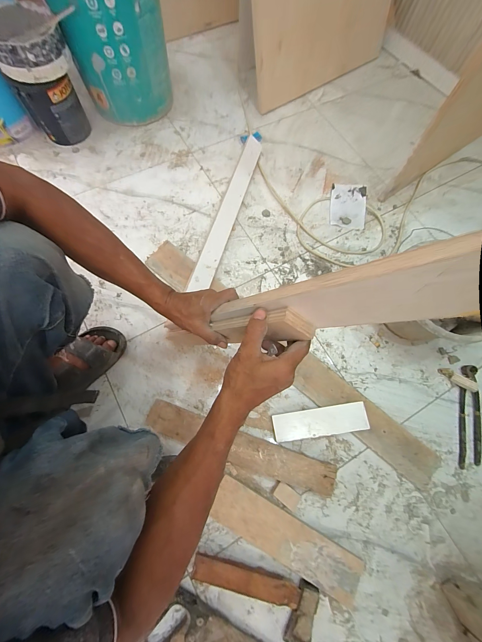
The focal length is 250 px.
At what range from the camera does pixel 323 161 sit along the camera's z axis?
853 millimetres

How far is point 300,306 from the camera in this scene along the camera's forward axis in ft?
0.908

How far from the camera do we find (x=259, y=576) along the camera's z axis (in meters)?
0.464

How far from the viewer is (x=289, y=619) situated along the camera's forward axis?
0.454 metres

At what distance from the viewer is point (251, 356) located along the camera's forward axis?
28.6cm

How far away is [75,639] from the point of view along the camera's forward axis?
0.181 metres

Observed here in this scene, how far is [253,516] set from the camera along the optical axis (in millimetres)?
497

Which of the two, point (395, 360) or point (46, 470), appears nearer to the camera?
point (46, 470)

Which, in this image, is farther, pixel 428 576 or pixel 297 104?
pixel 297 104

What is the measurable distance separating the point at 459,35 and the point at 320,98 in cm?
49.2

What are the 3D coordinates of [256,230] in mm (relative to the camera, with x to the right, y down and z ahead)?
(46, -264, 755)

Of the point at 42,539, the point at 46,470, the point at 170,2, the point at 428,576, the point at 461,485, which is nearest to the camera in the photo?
the point at 42,539

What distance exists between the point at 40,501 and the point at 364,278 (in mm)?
284

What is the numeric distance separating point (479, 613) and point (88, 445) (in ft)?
2.247

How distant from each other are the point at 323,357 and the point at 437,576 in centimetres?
48.2

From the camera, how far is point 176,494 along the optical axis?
268 millimetres

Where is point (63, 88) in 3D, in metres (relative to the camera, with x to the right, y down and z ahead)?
(-0.484, -0.634, 0.709)

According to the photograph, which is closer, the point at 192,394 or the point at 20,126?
the point at 192,394

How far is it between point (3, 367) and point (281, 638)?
0.654 m

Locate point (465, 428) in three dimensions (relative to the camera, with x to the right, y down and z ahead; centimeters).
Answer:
(53.0, 25.5, 59.1)

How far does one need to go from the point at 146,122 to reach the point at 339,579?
52.09 inches

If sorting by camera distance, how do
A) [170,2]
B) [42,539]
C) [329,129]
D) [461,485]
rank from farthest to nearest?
1. [170,2]
2. [329,129]
3. [461,485]
4. [42,539]

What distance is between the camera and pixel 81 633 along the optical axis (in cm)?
18.5
